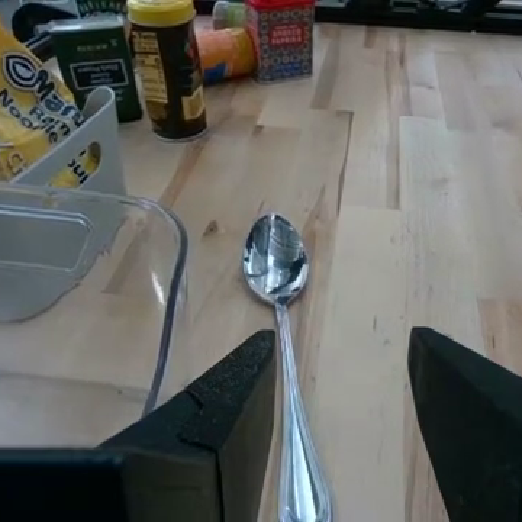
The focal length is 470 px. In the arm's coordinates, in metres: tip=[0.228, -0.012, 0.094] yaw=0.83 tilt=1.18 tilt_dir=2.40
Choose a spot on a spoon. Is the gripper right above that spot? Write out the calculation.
Spoon: pixel (276, 266)
Going straight down, the gripper lands at: (322, 521)
Gap right in the image ≈ -0.023 m
Gap up in the image ≈ 0.131 m
Image right, in the arm's axes = (cos(yaw), sin(yaw)) = (cos(0.83), sin(0.83)) = (0.675, 0.738)
Image up, in the arm's axes = (-sin(yaw), cos(yaw)) = (-0.738, 0.675)
Move = gap right × image right + gap up × image up = -0.023 × (0.675, 0.738) + 0.131 × (-0.738, 0.675) = (-0.112, 0.071) m
Goal = tip + move = (0.228, -0.012) + (-0.112, 0.071) = (0.116, 0.059) m
Distance to move = √((-0.112)² + 0.071²) = 0.133 m
Lined up (within 0.02 m)? 0.133 ≥ 0.02, so no
